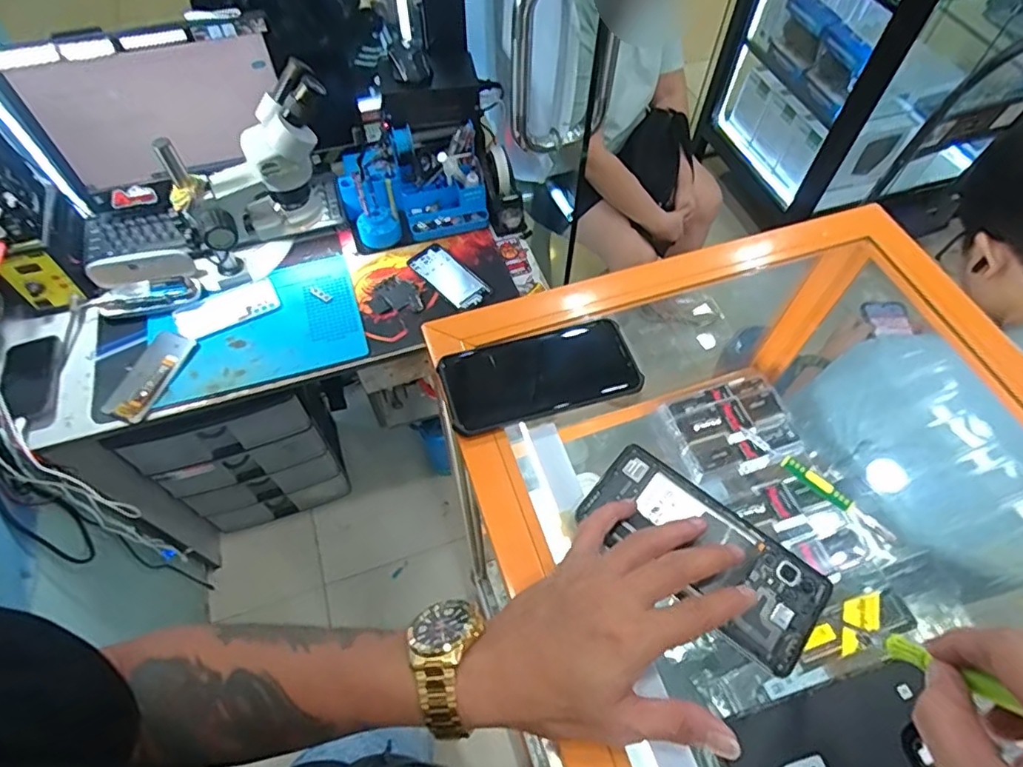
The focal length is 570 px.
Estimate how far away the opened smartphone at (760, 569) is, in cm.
38.0
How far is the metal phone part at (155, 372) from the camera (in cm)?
89.2
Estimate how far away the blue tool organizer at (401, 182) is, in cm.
105.5
